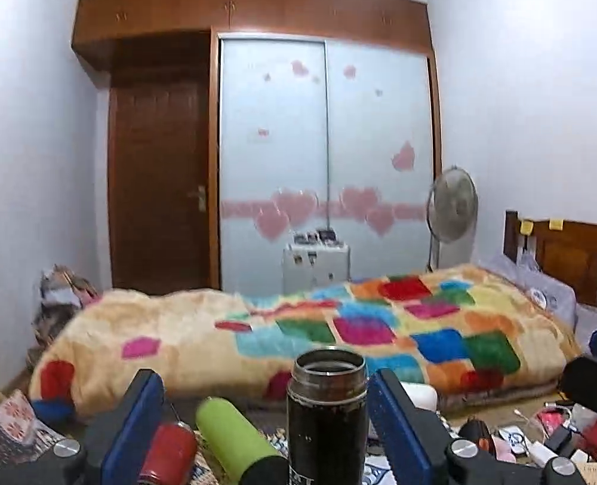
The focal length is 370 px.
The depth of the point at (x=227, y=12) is 2.09 m.
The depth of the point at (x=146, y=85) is 2.65 m.
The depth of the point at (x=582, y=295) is 1.16 m.
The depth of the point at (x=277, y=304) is 1.23 m.
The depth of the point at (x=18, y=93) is 1.39 m.
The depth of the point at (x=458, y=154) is 2.21 m.
